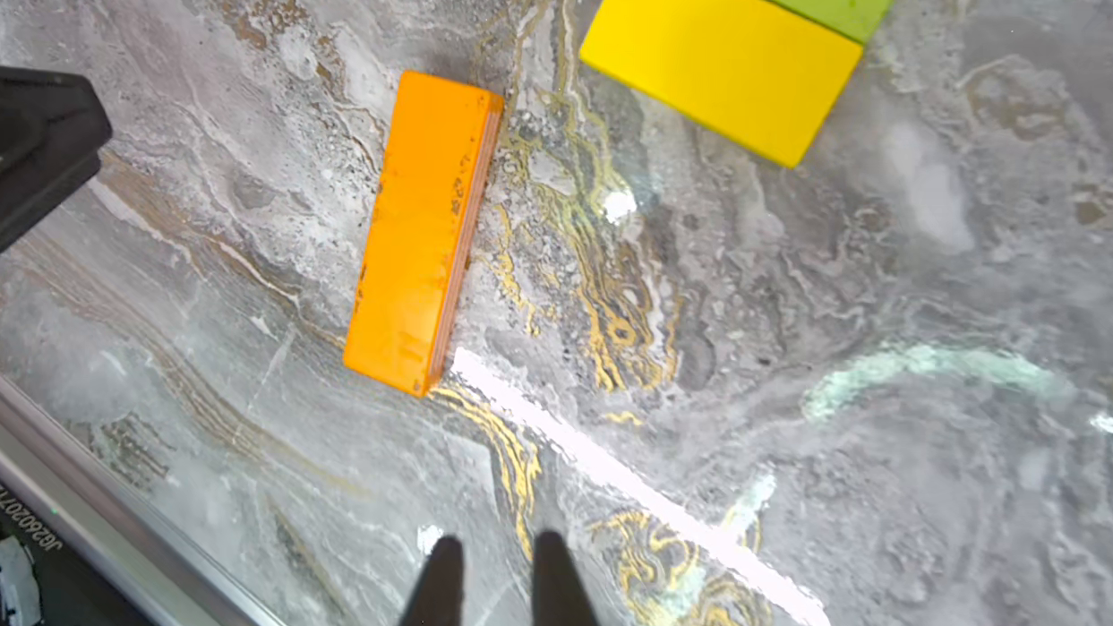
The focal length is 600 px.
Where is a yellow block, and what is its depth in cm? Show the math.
Location: (750, 68)
Endpoints: (604, 0), (830, 108)
Size in pixels = sqrt((830 - 604)^2 + (108 - 0)^2) = 250 px
Actual size: about 5.9 cm
Depth = focal length * actual size / size in pixels = 600 * 5.9 / 250 = 14.2 cm
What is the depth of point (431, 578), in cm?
8.4
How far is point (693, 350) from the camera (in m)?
0.171
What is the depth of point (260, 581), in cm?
22.4
